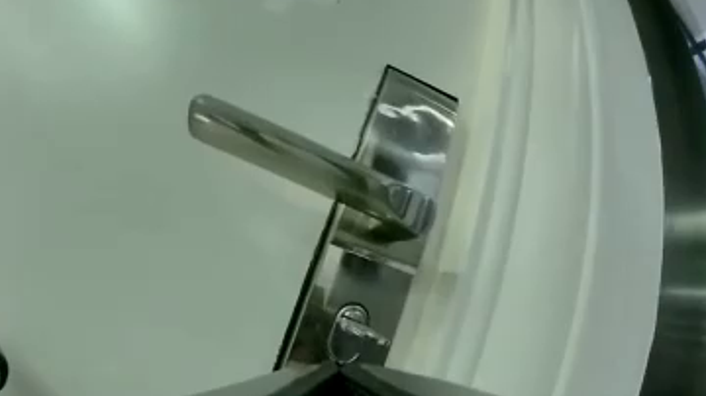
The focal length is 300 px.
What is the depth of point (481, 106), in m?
0.23
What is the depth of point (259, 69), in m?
0.21
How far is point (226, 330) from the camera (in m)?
0.18
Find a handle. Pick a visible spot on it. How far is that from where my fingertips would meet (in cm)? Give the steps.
Where the fingertips would meet: at (321, 367), depth ≈ 10.7 cm
Handle: at (216, 124), depth ≈ 12.2 cm
Ahead = object depth - fingertip depth = 12.2 - 10.7 = 1.5 cm
Right of the fingertips ≈ -4.8 cm
Down from the fingertips ≈ -9.9 cm
Straight-line distance = √(ahead² + right² + down²) = √(1.5² + (-4.8)² + (-9.9)²) = 11.1 cm
